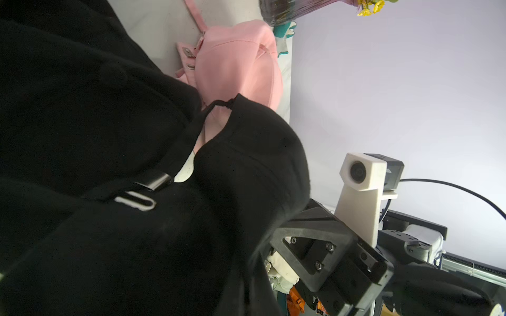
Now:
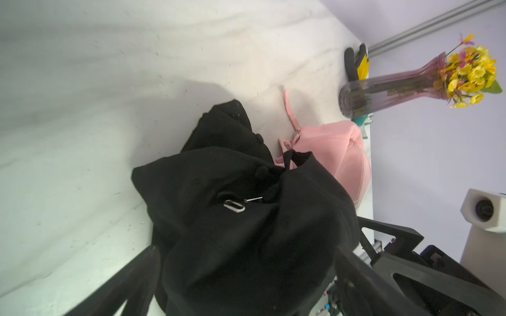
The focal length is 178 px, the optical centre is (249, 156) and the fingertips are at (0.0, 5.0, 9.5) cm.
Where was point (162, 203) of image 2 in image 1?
out of view
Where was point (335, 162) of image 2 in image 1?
[242, 72]
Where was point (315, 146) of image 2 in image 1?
[220, 51]
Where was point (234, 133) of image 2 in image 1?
[51, 9]
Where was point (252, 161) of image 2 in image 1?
[85, 53]
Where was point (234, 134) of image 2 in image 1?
[50, 9]
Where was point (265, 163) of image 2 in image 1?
[122, 61]
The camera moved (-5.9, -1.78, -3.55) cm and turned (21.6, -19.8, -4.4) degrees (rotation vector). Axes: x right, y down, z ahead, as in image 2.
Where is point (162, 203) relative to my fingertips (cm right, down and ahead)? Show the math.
Same point in image 1: out of view, so can't triangulate
Estimated depth ≈ 17.5 cm
Right of the camera ≈ -8.6 cm
Down from the camera ≈ 4.4 cm
Offset = (right, down, depth) − fingertips = (-8.6, 4.4, 17.5) − (0.0, 5.0, 9.5) = (-8.6, -0.6, 8.0) cm
Between the fingers? no
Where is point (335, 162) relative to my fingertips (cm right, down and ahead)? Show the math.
Same point in image 1: (242, 72)
Lens distortion: small
With the camera's turn undone = (242, 72) rotated by (-21.6, 19.8, 4.4) degrees = (307, 145)
Parallax in x = 307 − 335 = -28 px
Pixels from centre = 307 − 249 = 58 px
Depth = (focal length × move right − pixels from centre × move ahead) / parallax = (178 × (-5.9) − 58 × (-3.55)) / (-28) = (-1050.2 − (-205.9)) / (-28) = -844.3 / (-28) = 30.2 cm
Right of the camera = (x − centre x) × depth / focal length = (335 − 249) × 30.2 / 178 = 14.6 cm
Down from the camera = (y − centre y) × depth / focal length = (162 − 156) × 30.2 / 178 = 1.0 cm
Offset = (right, down, depth) − fingertips = (14.6, 1.0, 30.2) − (0.0, 5.0, 9.5) = (14.6, -4.0, 20.7) cm
Between the fingers? no
